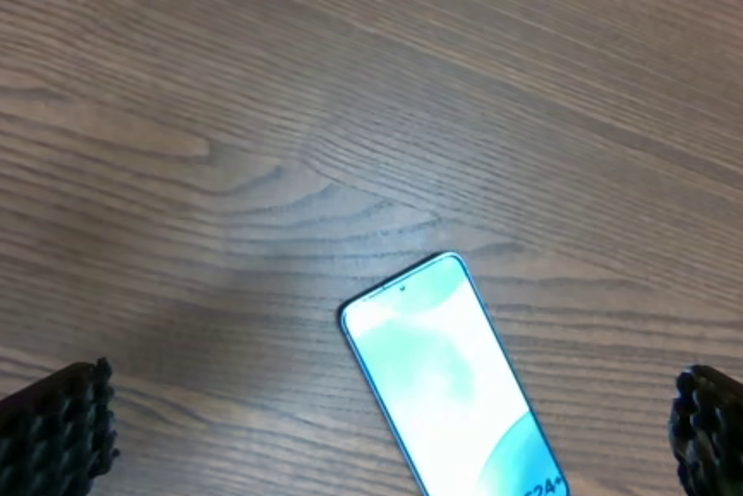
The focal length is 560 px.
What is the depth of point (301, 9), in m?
0.31
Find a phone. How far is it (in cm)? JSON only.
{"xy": [414, 325], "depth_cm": 29.7}
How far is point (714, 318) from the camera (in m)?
0.36
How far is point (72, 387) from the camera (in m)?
0.08
